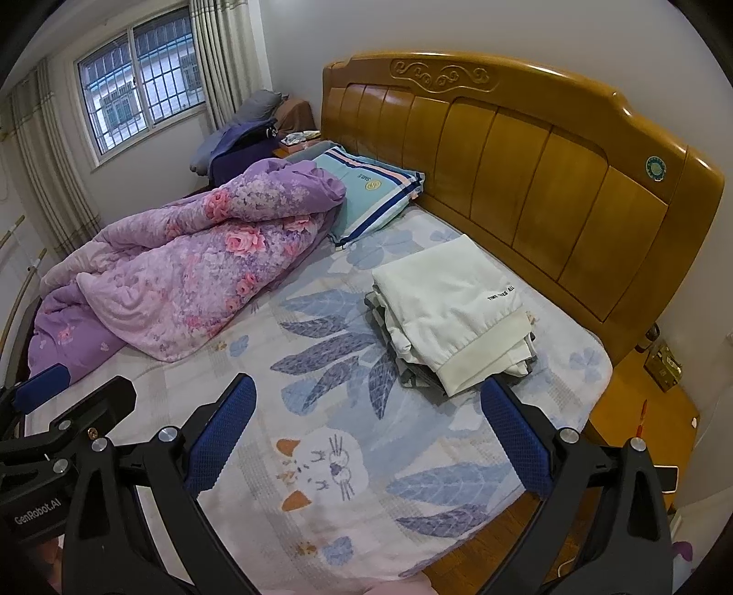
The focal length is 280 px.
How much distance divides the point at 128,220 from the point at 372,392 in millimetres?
1332

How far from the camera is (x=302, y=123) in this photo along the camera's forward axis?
1.903 metres

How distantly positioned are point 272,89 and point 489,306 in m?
3.190

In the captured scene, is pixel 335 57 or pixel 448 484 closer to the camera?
pixel 448 484

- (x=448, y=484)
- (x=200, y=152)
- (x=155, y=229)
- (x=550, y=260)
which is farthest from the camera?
(x=200, y=152)

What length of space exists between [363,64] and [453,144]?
66.4cm

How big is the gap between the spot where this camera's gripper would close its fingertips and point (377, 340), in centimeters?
55.4

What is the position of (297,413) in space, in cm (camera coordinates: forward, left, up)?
(56.4, 14.9, -25.7)

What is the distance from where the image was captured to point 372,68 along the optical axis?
0.930 m

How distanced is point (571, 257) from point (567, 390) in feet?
1.081

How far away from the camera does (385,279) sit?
62.6 cm

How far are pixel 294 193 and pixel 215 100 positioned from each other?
2.538m

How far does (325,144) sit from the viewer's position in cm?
132.0

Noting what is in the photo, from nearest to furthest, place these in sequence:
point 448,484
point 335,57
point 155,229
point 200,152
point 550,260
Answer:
point 448,484, point 550,260, point 155,229, point 335,57, point 200,152

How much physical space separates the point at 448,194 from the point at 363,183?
326mm

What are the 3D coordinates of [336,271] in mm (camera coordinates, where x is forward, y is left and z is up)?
(856, 88, 77)

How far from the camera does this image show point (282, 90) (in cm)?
216.3

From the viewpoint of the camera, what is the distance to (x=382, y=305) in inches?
24.95

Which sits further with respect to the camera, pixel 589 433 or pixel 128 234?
pixel 128 234

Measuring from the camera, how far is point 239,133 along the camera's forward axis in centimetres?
171.9

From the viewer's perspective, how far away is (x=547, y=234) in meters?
0.615

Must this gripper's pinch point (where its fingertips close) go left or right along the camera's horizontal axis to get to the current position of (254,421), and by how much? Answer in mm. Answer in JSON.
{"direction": "left", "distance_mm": 250}

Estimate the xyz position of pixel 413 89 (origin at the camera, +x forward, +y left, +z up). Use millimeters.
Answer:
(820, -179, 763)

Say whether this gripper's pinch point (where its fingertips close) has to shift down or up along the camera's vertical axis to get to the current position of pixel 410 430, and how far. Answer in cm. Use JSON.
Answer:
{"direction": "down", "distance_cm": 23.7}

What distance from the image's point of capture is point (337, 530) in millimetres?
391

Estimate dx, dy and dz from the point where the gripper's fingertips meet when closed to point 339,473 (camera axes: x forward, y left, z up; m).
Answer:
(0.345, 0.052, -0.312)
